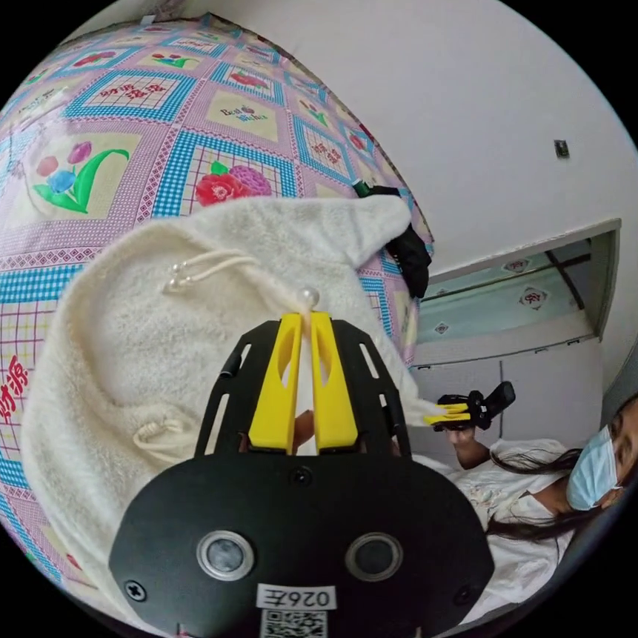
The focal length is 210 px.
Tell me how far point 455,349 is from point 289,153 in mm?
2002

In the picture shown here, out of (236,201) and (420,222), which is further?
(420,222)

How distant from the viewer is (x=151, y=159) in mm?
160

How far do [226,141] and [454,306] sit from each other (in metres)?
2.603

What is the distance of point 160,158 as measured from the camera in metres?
0.168

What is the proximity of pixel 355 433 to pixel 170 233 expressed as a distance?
0.706 ft

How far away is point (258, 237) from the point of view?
0.759 ft

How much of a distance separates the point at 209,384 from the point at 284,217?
0.750 ft

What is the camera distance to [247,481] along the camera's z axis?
0.142 feet

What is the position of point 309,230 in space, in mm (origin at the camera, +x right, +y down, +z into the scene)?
(-14, -135, 302)

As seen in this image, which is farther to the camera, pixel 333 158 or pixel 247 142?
pixel 333 158

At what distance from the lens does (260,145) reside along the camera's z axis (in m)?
0.287

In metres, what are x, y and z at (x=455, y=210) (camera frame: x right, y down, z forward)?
(0.638, -0.496, 0.770)

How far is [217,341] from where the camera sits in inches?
7.22

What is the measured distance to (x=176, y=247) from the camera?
165mm

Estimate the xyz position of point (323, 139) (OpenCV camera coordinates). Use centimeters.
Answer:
(1.8, -48.8, 44.3)

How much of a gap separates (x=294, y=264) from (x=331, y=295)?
2.85 inches

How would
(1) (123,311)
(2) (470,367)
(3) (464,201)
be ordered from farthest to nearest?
(2) (470,367), (3) (464,201), (1) (123,311)

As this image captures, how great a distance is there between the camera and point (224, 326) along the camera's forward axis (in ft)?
0.625

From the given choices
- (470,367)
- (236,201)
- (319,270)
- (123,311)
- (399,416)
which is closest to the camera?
(399,416)

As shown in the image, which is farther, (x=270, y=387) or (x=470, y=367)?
(x=470, y=367)

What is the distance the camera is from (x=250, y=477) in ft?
0.146

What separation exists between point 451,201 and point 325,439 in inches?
42.41
